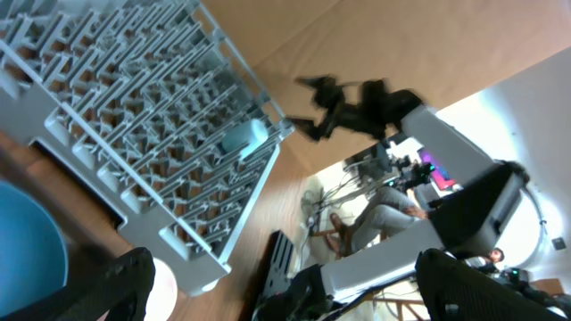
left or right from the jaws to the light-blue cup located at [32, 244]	Left.
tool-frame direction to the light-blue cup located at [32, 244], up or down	Down.
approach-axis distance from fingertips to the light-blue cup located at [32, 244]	16 cm.
